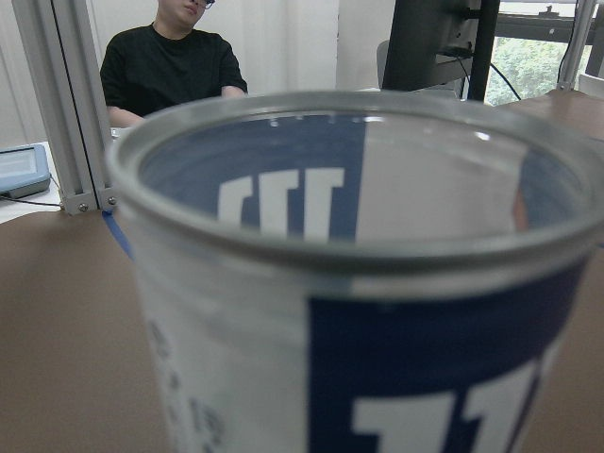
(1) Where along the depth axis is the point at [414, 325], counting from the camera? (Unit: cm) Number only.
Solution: 10.1
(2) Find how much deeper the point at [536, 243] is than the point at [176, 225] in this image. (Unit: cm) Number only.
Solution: 2.3
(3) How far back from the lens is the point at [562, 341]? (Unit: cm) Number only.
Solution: 33.4
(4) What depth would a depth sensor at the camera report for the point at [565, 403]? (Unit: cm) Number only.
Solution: 28.3
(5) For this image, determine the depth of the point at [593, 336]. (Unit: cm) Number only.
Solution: 33.8
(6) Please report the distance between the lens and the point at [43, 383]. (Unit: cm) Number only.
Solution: 29.4
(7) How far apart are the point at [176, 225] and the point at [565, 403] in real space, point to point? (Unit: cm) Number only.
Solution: 29.3
